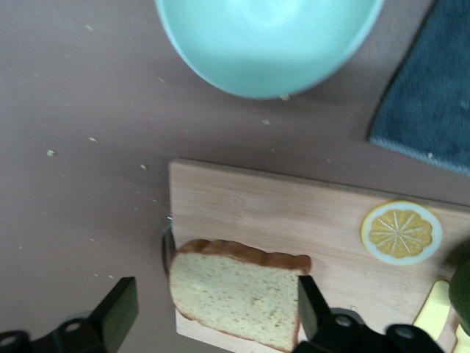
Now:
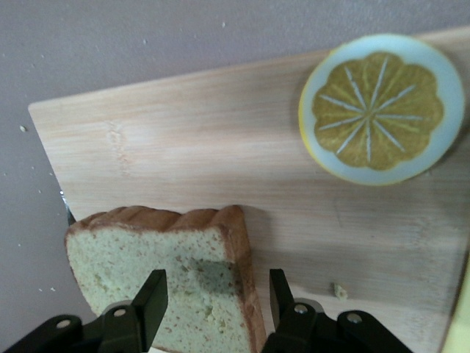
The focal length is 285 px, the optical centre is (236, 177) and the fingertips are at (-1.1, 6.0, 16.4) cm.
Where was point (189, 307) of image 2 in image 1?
[260, 309]
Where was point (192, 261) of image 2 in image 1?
[275, 284]
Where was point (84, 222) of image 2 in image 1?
[195, 247]
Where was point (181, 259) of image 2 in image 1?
[267, 282]
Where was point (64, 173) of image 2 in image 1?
[181, 209]
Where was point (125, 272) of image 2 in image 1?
[219, 282]
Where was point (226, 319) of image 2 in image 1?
[283, 319]
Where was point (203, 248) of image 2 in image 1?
[286, 278]
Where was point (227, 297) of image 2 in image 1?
[290, 307]
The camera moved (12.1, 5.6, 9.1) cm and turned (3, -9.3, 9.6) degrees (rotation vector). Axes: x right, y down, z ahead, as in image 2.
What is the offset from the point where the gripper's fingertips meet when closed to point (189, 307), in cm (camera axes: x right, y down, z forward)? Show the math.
Match in image 1: (260, 309)
Lens distortion: small
Corrected for the turn = (260, 309) rotated by (-3, 9.3, -9.6) degrees = (333, 322)
Shift in x = 333 - 189 = 144 px
Pixels from centre = 333 - 236 = 97 px
Depth = (focal length · move right - pixels from centre · move ahead) / shift = (285 · 12.1 - 97 · 9.1) / 144 = (3448.5 - 882.7) / 144 = 2565.8 / 144 = 17.8 cm
Right of the camera = (x - centre x) · depth / focal length = (189 - 236) · 17.8 / 285 = -2.9 cm
Down from the camera = (y - centre y) · depth / focal length = (307 - 177) · 17.8 / 285 = 8.1 cm
From the fingertips = (right, down, depth) - fingertips = (-2.9, 8.1, 17.8) - (-1.1, 6.0, 16.4) = (-1.8, 2.1, 1.4) cm
Would closing now pinch that exact spot? no
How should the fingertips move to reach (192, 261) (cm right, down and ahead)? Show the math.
Match in image 1: (275, 284)
Lens distortion: small
Corrected for the turn = (275, 284) rotated by (-3, 9.3, -9.6) degrees = (345, 294)
Shift in x = 345 - 192 = 153 px
Pixels from centre = 345 - 236 = 109 px
Depth = (focal length · move right - pixels from centre · move ahead) / shift = (285 · 12.1 - 109 · 9.1) / 153 = (3448.5 - 991.9) / 153 = 2456.6 / 153 = 16.1 cm
Right of the camera = (x - centre x) · depth / focal length = (192 - 236) · 16.1 / 285 = -2.5 cm
Down from the camera = (y - centre y) · depth / focal length = (261 - 177) · 16.1 / 285 = 4.7 cm
From the fingertips = (right, down, depth) - fingertips = (-2.5, 4.7, 16.1) - (-1.1, 6.0, 16.4) = (-1.4, -1.3, -0.3) cm
Would closing now pinch that exact spot? maybe
